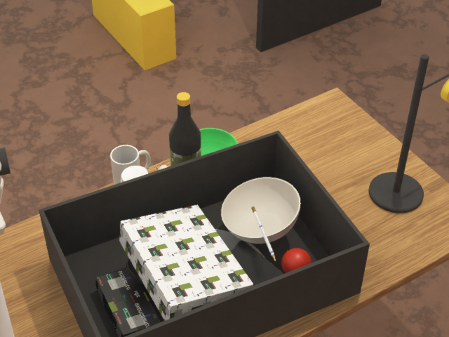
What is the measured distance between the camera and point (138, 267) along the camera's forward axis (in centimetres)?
178.6

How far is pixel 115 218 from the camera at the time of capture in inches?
77.13

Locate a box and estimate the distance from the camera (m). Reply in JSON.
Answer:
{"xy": [181, 260], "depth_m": 1.764}

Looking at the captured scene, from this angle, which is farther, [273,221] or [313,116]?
[313,116]

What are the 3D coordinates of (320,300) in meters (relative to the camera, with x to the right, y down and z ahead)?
(0.209, 0.287, 1.834)

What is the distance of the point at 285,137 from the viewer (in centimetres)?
226.8

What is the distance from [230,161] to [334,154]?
0.35 m

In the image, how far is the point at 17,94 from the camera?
3403 millimetres

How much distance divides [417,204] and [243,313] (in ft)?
1.95

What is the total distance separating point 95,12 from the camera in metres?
3.77

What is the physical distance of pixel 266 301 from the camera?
1.74m

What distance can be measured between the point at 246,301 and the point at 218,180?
0.41 m

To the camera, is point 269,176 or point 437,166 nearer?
point 269,176

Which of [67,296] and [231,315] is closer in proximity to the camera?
[231,315]

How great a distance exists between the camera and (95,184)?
3.04m

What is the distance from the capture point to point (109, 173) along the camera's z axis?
307.9 centimetres

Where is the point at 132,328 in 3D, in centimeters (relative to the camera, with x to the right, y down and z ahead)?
(-19.4, 33.6, 176.9)

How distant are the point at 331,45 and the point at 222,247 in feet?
6.64
